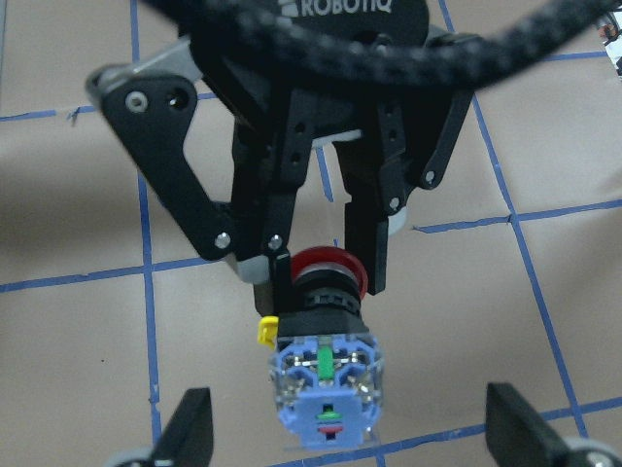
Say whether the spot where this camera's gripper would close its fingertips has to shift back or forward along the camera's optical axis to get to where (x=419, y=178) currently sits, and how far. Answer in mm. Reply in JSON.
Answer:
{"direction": "forward", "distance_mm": 21}

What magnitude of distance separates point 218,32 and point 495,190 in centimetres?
56.3

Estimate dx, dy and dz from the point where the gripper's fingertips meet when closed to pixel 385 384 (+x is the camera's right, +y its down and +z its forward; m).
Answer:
(0.072, 0.118, 0.365)

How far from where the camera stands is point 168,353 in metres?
0.525

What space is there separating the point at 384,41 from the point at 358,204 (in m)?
0.067

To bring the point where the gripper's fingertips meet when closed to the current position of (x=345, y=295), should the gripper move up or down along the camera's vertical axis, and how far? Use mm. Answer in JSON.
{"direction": "up", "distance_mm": 34}

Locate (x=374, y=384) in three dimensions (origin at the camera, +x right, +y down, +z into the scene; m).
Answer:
(0.020, 0.048, 0.145)

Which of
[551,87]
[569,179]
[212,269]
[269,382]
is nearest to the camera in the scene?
[269,382]

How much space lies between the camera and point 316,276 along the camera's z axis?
7.03 inches

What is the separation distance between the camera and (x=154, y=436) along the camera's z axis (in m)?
0.496

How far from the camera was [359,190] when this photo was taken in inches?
7.26

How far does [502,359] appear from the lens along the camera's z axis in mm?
541

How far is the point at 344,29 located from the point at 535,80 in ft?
2.126

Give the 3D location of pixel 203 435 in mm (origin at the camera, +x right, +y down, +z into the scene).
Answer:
(-33, 60, 135)

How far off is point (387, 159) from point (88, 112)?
1.915ft

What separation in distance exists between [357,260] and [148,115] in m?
0.102

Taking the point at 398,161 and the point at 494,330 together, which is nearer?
the point at 398,161

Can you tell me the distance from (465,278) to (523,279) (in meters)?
0.075

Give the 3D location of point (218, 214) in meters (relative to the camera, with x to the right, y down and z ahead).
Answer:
(-0.030, -0.006, 0.144)

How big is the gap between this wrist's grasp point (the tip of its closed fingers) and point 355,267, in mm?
52

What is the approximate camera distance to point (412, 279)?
567 mm

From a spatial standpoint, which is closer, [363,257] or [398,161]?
[398,161]

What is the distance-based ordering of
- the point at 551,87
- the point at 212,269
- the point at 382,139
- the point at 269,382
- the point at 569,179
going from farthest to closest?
1. the point at 551,87
2. the point at 569,179
3. the point at 212,269
4. the point at 269,382
5. the point at 382,139

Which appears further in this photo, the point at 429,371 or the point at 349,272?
the point at 429,371

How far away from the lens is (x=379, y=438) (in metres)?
0.506

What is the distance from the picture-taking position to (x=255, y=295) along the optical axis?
186mm

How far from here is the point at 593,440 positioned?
515mm
